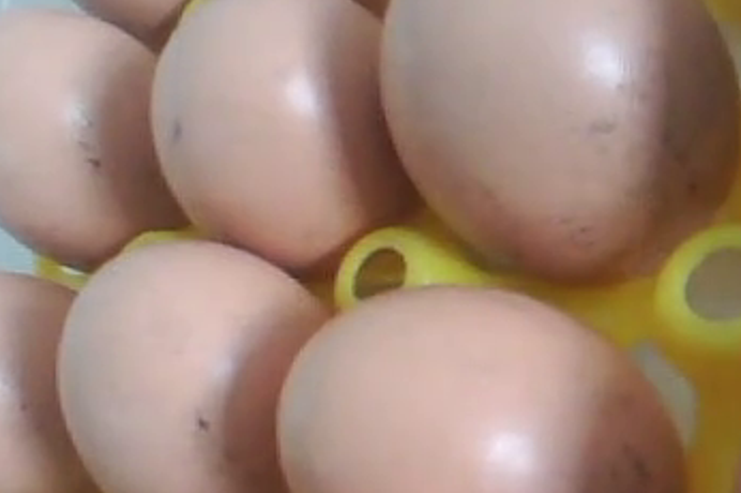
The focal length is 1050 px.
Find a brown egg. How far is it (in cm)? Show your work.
Location: (560, 80)
Endpoints: (384, 99), (737, 99)
Size in the image = 737 - 384 = 353 px
Real size ≈ 4.3 cm
Distance from the camera = focal length · real size / size in the image = 1050 · 4.3 / 353 = 12.8 cm
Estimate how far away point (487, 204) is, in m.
0.129
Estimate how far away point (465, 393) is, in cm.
11.5
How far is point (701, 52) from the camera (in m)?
0.126
